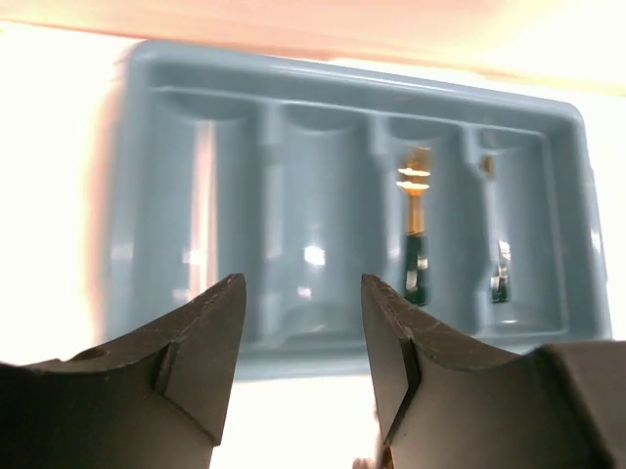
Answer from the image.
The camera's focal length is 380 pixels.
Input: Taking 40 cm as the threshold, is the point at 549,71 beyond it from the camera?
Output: Yes.
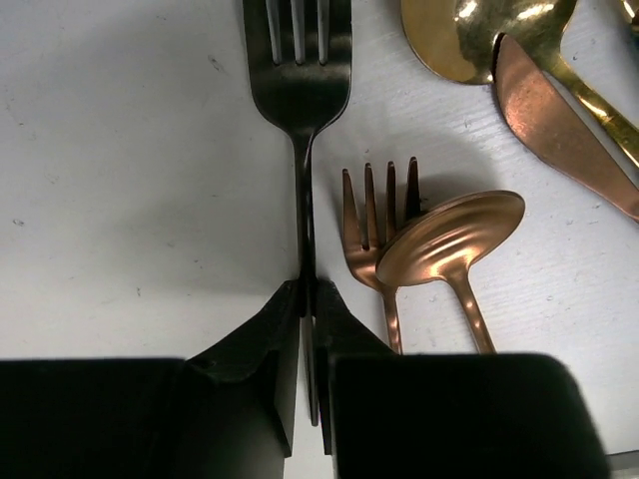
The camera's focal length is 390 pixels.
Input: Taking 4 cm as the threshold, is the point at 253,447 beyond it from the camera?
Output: Yes.
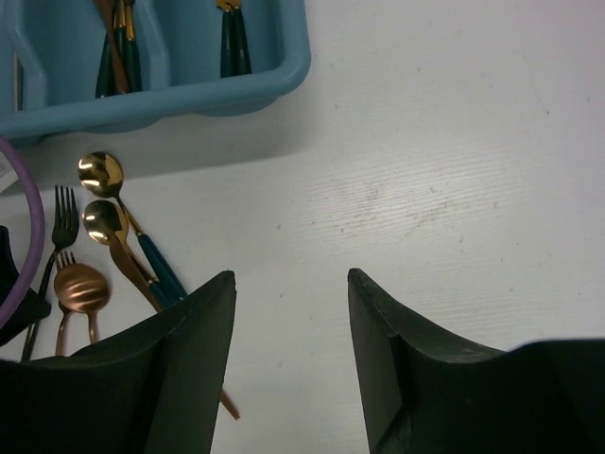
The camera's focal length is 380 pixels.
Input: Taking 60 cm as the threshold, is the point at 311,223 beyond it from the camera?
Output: No.
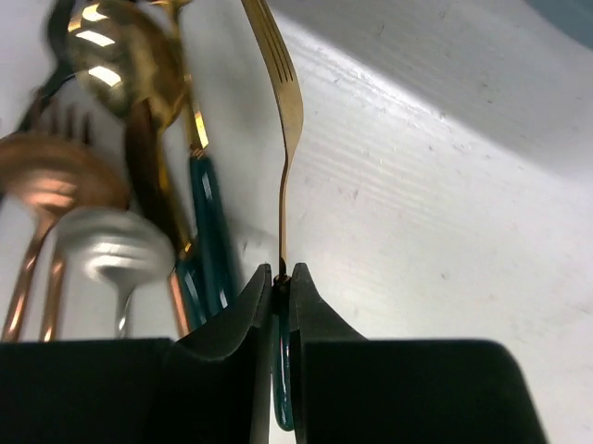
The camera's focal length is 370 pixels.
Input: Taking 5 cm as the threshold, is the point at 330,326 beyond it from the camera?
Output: Yes.
